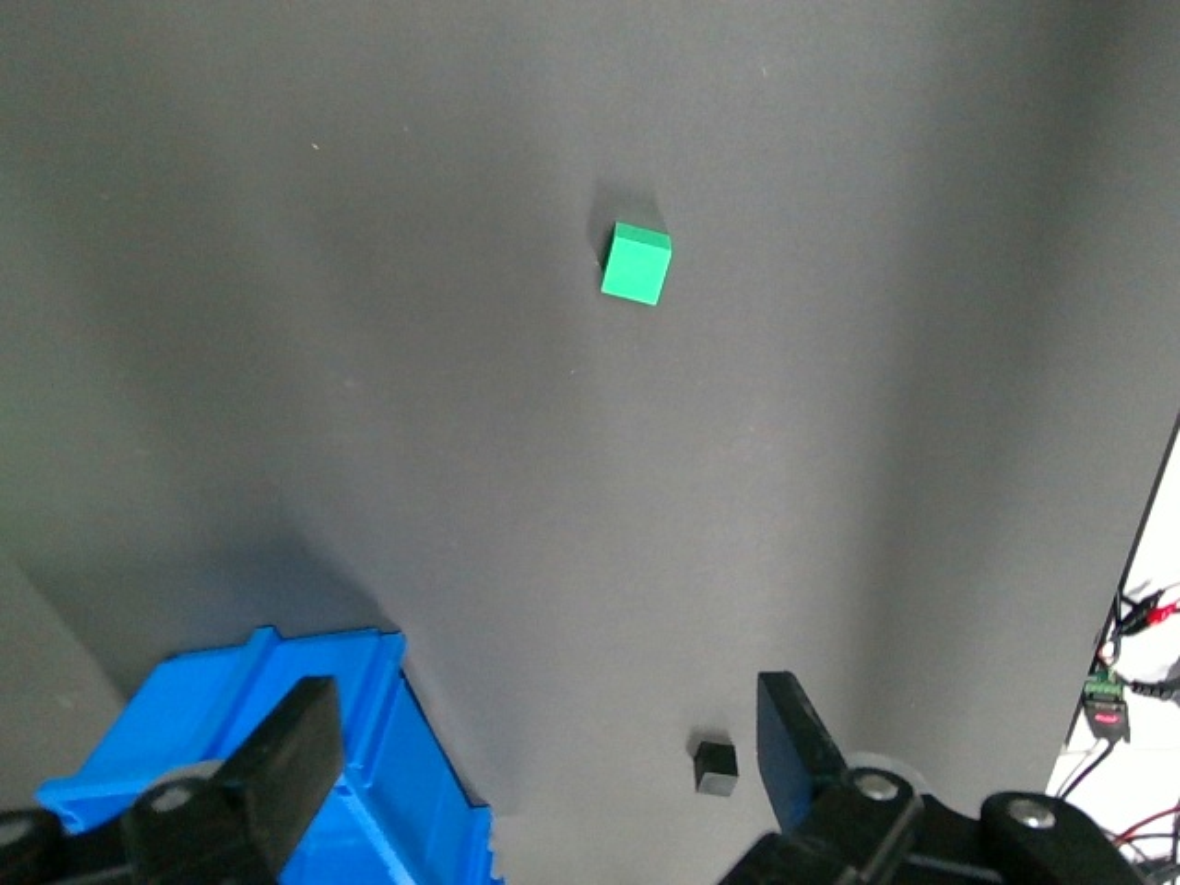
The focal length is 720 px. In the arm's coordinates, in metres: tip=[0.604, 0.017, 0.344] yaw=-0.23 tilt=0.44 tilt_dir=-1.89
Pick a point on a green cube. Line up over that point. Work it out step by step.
Green cube: pixel (635, 264)
Where the gripper would land: (598, 275)
Gap right in the image ≈ 0.024 m
Gap up in the image ≈ 0.016 m
Image right, in the arm's axes = (cos(yaw), sin(yaw)) = (cos(-0.23), sin(-0.23)) = (0.974, -0.228)
Image up, in the arm's axes = (-sin(yaw), cos(yaw)) = (0.228, 0.974)
Move = gap right × image right + gap up × image up = 0.024 × (0.974, -0.228) + 0.016 × (0.228, 0.974) = (0.027, 0.010) m
Goal = tip + move = (0.604, 0.017) + (0.027, 0.010) = (0.631, 0.027) m
Distance to move = √(0.027² + 0.010²) = 0.029 m
Lined up to begin with (within 0.02 m)? 0.029 ≥ 0.02, so no
